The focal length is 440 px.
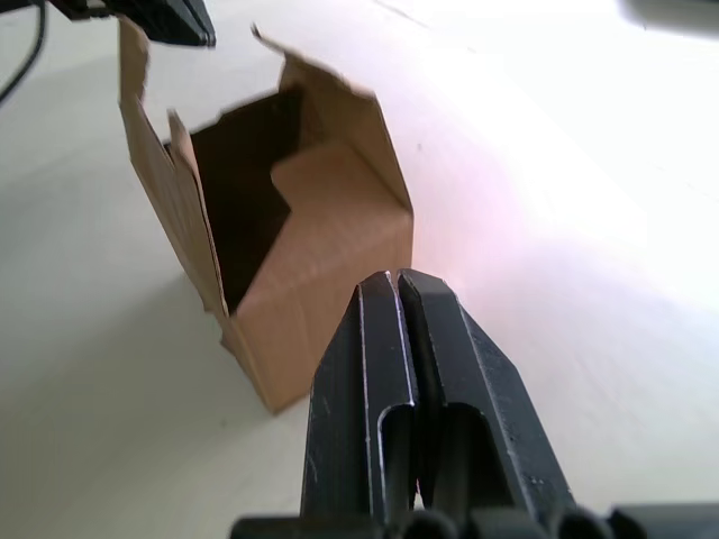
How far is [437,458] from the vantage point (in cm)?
6.2

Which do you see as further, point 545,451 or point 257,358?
point 257,358

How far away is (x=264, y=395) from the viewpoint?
0.499ft

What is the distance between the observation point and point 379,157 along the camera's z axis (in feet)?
0.473

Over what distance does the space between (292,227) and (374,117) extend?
0.142 feet

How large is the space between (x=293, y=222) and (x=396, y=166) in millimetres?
37

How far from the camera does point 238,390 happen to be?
16.3 centimetres

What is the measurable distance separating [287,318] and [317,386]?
0.230 feet

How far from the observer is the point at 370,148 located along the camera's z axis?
0.147 m

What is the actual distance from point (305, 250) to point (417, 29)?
1.043ft

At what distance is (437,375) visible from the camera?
62 millimetres

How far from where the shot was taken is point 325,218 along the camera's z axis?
0.139 m

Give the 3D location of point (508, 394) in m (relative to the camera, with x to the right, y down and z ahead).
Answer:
(0.020, 0.017, 0.062)

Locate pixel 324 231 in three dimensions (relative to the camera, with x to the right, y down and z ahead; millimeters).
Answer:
(-12, -12, 135)

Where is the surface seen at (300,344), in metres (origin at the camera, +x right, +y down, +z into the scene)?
(-0.021, 0.024, 0.143)

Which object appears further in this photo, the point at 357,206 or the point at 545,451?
the point at 357,206

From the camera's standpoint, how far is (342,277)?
0.134m

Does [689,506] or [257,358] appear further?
[257,358]

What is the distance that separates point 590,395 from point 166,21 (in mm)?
225

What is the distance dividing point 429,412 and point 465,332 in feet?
0.047

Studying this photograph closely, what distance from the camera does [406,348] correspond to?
0.068m
